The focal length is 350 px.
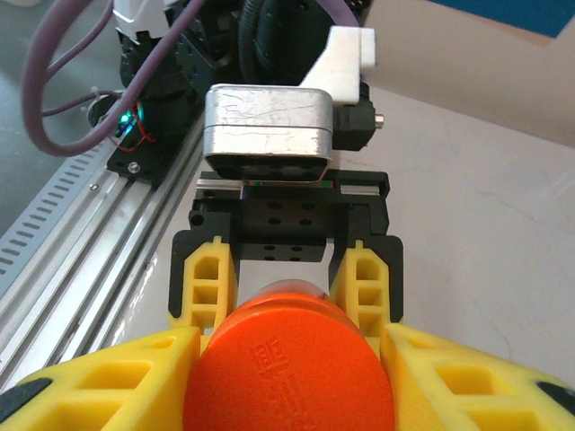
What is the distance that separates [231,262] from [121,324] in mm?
237

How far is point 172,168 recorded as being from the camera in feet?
1.48

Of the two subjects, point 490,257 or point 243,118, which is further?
point 490,257

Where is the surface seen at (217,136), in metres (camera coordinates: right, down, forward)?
(-0.021, -0.025, 0.109)

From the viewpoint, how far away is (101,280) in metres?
0.36

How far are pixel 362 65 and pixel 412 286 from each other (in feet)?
1.14

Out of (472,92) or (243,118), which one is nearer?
(243,118)

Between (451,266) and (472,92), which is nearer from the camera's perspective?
(451,266)

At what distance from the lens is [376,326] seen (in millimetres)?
154

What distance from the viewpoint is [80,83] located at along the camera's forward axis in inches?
19.81

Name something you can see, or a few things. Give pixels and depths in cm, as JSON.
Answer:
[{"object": "orange cap", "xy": [287, 382], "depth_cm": 7.5}]

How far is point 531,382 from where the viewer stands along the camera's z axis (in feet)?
0.21

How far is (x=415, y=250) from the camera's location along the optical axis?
17.55 inches

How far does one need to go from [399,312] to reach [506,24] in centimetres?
62.5

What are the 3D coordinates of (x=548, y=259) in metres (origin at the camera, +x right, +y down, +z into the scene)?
(0.357, 0.060, 0.475)

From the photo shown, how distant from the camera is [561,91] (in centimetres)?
63.4

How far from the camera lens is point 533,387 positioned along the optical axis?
0.06 metres

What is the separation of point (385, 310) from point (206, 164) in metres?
0.36
